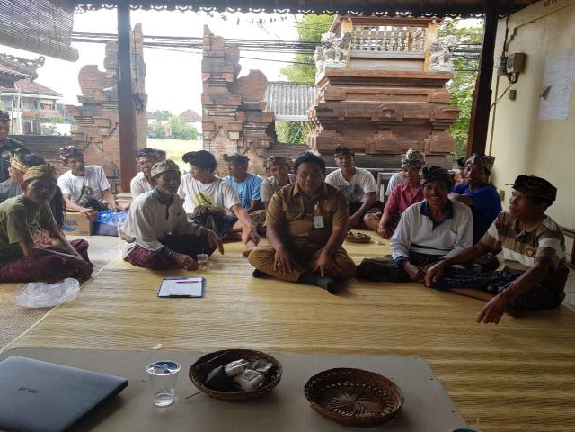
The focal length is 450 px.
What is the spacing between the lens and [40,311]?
2979mm

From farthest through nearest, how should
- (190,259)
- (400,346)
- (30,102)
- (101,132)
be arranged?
(30,102)
(101,132)
(190,259)
(400,346)

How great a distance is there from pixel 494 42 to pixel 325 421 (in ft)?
18.3

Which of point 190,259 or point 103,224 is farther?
point 103,224

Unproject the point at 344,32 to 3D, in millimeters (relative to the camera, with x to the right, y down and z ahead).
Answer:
(889, -2859, 7059)

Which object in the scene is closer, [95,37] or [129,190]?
[129,190]

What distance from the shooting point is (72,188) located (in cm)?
539

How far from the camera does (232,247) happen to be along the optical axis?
4.69 metres

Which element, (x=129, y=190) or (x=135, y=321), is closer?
(x=135, y=321)

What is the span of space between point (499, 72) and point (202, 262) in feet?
15.6

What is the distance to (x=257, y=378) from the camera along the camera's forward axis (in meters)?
1.49

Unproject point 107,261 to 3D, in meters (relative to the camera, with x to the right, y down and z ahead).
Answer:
(-1.74, 0.44, 4.30)

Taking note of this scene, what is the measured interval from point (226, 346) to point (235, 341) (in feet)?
0.23

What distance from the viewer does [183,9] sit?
212 inches

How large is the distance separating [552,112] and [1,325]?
559 centimetres

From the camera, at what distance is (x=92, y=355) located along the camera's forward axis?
1.69m

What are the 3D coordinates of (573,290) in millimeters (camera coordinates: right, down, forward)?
(2417, 627, 3873)

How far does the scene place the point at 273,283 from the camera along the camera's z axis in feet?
11.7

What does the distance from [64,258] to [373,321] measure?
2.41m

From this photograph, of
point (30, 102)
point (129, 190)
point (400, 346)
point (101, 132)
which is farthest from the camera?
point (30, 102)

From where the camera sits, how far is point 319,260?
11.7ft

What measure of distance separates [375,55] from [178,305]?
18.8 ft

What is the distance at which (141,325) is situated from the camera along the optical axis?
8.96 feet
